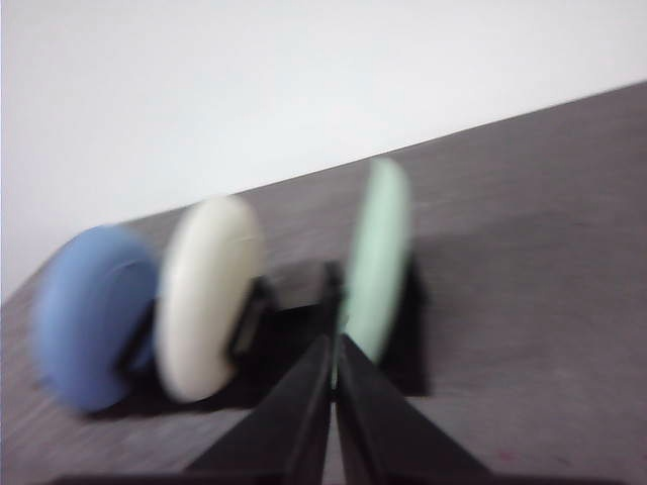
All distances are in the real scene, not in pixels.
distance between the point at column 293, row 169 and the point at column 480, row 175 - 354 mm
distance between the point at column 332, row 392 and the point at column 565, row 439 - 272 mm
distance between the point at column 341, row 353 and the point at column 572, row 46 - 680 mm
the point at column 572, row 46 distance from viewpoint - 631 mm
